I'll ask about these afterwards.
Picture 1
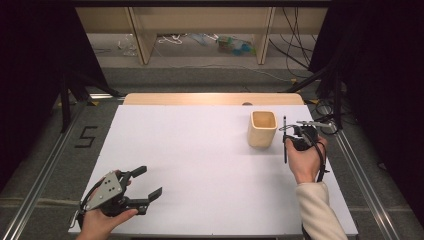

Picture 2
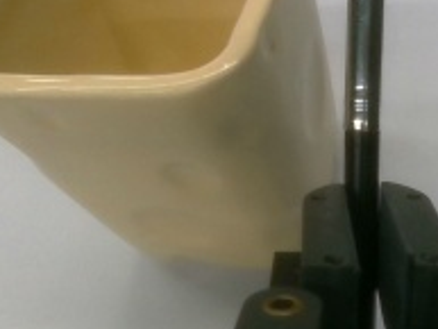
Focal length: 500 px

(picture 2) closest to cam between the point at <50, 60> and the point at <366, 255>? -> point at <366, 255>
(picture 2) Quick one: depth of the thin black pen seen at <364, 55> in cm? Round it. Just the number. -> 8
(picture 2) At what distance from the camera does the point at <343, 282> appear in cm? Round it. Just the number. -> 7
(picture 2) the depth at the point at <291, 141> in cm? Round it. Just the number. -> 14
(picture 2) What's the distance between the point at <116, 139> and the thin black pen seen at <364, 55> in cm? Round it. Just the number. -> 7
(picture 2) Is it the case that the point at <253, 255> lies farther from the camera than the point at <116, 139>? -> Yep
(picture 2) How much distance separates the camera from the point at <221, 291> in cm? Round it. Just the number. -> 20
